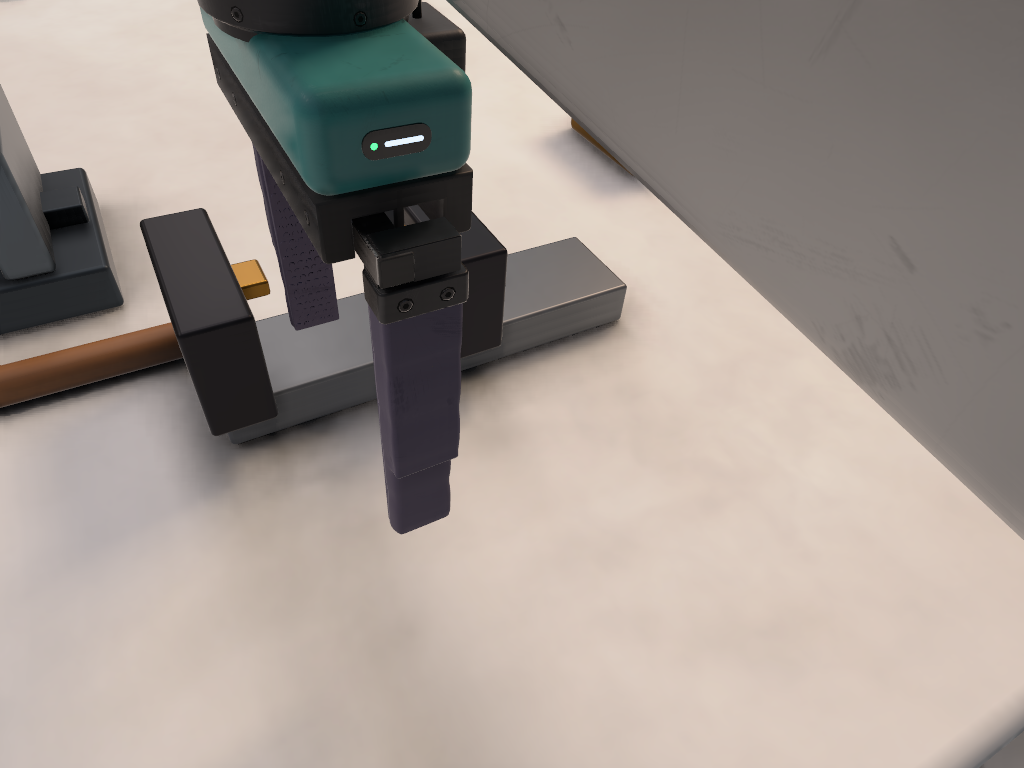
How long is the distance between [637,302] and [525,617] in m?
0.273

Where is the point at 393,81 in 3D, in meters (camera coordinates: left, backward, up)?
(0.029, -0.176, 0.075)

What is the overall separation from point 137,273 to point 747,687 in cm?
48.9

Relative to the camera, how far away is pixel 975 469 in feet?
0.180

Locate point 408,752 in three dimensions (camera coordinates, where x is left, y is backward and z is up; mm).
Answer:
(44, -304, -158)

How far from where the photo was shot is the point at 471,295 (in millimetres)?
402

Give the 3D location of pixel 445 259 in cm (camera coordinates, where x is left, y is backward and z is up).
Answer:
(1.9, -19.7, 3.5)

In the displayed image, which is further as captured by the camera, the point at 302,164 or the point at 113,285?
the point at 113,285

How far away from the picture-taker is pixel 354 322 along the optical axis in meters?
0.453

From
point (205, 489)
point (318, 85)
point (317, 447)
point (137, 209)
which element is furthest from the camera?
point (137, 209)

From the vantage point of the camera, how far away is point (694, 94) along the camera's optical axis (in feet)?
0.207

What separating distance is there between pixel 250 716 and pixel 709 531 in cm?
24.8

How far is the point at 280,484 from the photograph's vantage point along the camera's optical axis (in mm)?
399

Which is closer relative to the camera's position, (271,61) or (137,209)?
(271,61)

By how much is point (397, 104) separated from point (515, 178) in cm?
50.0

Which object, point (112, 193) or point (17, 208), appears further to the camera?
point (112, 193)

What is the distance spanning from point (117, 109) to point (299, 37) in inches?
25.52

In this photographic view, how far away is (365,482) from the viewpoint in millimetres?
403

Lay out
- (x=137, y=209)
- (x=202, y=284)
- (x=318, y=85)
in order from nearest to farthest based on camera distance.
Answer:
(x=318, y=85), (x=202, y=284), (x=137, y=209)

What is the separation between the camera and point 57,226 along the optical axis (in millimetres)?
499

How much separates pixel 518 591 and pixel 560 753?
0.079 meters

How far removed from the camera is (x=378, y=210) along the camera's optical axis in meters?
0.195

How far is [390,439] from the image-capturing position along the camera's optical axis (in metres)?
0.240
